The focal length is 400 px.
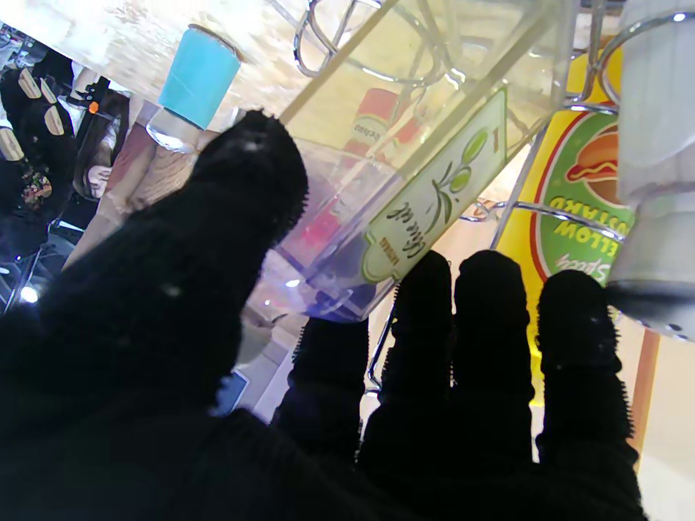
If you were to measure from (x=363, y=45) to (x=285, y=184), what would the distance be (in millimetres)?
55

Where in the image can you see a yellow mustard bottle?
(569, 210)

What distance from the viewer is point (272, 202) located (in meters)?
0.075

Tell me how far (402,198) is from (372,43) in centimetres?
4.4

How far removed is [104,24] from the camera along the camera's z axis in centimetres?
41.3

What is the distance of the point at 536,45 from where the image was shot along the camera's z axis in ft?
0.329

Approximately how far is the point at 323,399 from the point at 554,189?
0.379 feet

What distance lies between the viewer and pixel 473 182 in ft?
0.376

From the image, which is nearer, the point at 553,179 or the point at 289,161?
the point at 289,161

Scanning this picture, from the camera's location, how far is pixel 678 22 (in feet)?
0.255

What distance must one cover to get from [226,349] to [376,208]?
0.053 metres

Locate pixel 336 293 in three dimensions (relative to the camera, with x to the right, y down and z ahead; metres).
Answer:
(-0.003, 0.009, 0.108)

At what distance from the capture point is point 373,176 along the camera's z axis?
0.101m

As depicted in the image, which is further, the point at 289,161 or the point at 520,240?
the point at 520,240

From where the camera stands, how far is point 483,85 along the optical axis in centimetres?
10.0

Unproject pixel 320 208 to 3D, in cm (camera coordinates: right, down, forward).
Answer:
(-0.6, -1.3, 10.1)

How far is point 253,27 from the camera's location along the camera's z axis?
0.874 feet

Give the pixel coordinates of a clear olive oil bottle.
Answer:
[389,187]

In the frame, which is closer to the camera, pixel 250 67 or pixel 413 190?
pixel 413 190
